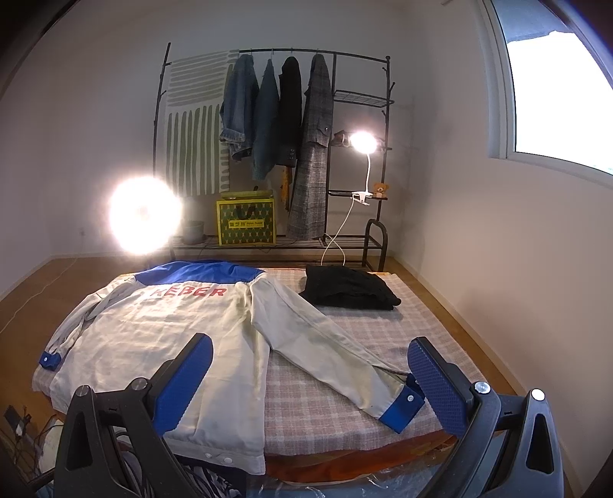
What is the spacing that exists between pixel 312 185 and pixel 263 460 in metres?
1.160

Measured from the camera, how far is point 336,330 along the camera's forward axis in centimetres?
55.5

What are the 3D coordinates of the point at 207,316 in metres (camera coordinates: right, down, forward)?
(-0.263, 0.138, 0.583)

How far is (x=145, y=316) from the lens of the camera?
21.57 inches

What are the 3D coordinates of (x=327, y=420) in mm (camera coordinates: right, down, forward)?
(38, 272, 349)

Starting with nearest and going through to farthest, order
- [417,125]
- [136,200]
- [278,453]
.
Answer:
[278,453]
[136,200]
[417,125]

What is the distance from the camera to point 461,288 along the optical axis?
1.176m

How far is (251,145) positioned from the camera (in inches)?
40.85

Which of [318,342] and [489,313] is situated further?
[489,313]

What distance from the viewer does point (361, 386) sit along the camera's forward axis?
1.360 ft

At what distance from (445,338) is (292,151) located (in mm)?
1034

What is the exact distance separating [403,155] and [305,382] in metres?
1.897

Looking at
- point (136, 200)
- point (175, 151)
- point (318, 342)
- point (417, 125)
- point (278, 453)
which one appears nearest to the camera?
point (278, 453)

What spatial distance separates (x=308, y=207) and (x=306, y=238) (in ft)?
0.568

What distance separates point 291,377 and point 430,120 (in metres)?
1.871

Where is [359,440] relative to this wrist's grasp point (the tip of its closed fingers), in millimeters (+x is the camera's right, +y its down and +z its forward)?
(91, 268, 191)

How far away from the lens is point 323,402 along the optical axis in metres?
0.384

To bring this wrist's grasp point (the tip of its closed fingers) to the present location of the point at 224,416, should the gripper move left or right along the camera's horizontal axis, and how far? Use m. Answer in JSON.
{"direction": "left", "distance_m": 0.141}

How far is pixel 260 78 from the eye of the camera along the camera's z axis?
94.4 cm

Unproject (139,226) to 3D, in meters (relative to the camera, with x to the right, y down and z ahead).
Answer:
(-0.751, -0.176, 0.865)

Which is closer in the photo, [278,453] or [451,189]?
[278,453]

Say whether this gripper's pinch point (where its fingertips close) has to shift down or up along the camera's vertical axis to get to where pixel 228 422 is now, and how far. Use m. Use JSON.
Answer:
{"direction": "down", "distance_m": 0.229}

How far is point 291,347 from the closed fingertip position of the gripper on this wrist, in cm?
40.8

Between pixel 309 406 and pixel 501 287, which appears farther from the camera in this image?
pixel 501 287

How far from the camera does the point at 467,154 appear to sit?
3.478 ft

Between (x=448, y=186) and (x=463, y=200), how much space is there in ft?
0.602

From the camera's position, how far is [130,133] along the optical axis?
1.281 m
